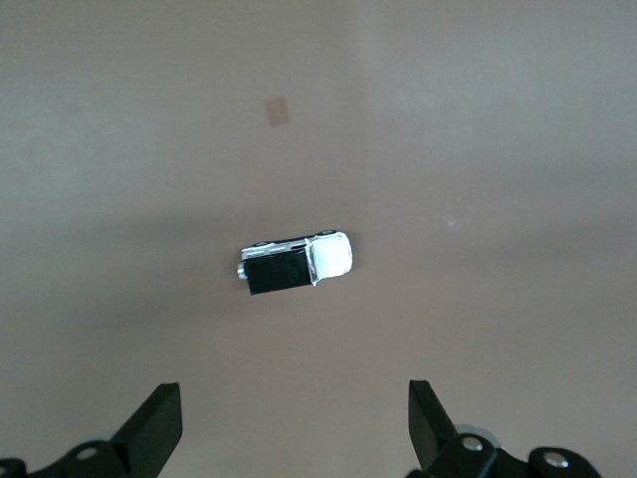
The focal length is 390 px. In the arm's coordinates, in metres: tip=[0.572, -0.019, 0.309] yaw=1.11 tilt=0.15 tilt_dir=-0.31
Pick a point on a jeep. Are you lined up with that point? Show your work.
Jeep: pixel (297, 262)
Going straight down, the gripper lands at: (306, 239)
Offset right in the picture ≈ -0.012 m
Offset up in the picture ≈ -0.021 m
Picture right, in the arm's axes = (cos(yaw), sin(yaw)) = (cos(1.11), sin(1.11)) = (0.445, 0.896)
Picture up, in the arm's axes = (-sin(yaw), cos(yaw)) = (-0.896, 0.445)
Move = offset right · picture right + offset up · picture up = -0.012 · (0.445, 0.896) + (-0.021) · (-0.896, 0.445) = (0.013, -0.020) m
Goal = tip + move = (0.572, -0.019) + (0.013, -0.020) = (0.585, -0.039) m
Distance to move = √(0.013² + (-0.020)²) = 0.024 m
Lined up (within 0.02 m)? 0.024 ≥ 0.02, so no
